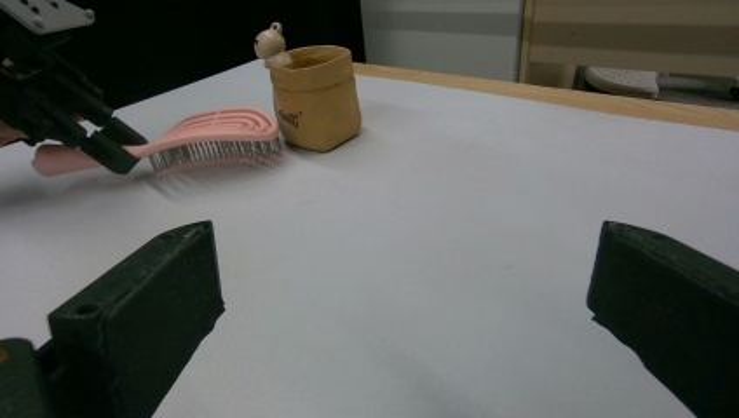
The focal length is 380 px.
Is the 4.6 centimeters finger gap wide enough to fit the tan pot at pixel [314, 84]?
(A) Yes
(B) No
(B) No
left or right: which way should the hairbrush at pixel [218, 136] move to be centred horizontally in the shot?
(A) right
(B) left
(A) right
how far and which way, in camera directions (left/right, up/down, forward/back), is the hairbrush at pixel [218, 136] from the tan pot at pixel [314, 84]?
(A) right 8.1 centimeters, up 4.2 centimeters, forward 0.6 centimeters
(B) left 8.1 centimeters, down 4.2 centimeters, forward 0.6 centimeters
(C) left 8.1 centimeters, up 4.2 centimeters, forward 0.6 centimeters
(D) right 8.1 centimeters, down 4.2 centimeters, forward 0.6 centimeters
(B) left 8.1 centimeters, down 4.2 centimeters, forward 0.6 centimeters
